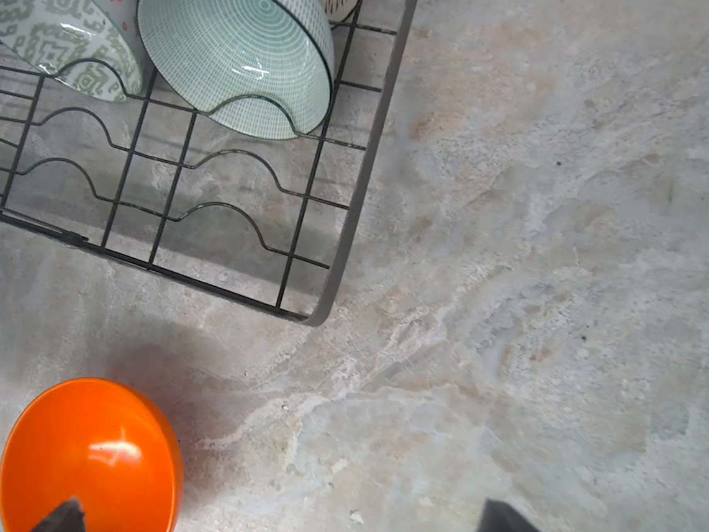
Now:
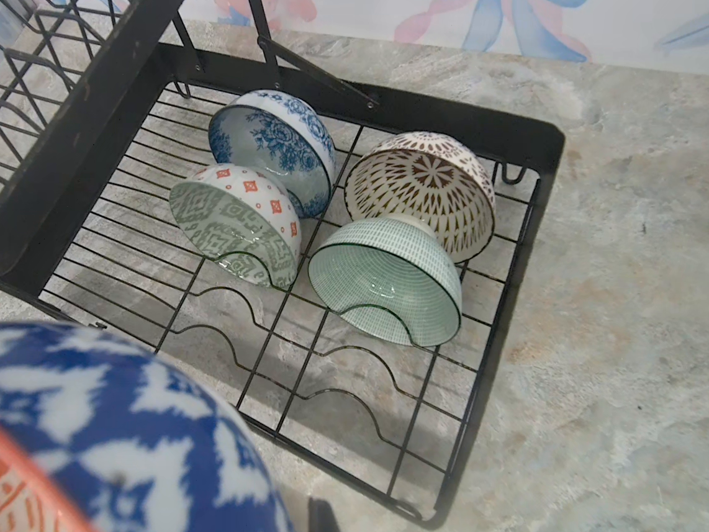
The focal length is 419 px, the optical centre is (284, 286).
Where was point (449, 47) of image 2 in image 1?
out of view
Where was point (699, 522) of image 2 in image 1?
[615, 275]
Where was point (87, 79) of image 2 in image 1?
out of view
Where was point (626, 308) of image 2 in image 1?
[550, 48]
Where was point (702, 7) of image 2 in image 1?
out of view
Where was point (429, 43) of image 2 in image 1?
out of view
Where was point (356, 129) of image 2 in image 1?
out of view
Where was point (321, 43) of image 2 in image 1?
out of view
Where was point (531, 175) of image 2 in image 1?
out of view
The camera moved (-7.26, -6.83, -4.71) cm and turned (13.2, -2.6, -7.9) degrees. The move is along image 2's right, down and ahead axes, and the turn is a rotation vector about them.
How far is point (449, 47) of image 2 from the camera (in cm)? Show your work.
In image 1: out of view, so can't triangulate
Depth by eye ≈ 44.9 cm
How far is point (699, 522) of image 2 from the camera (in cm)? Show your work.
In image 1: (615, 275)
Lens distortion: small, but non-square pixels can throw off triangulation
Depth by eye ≈ 27.0 cm
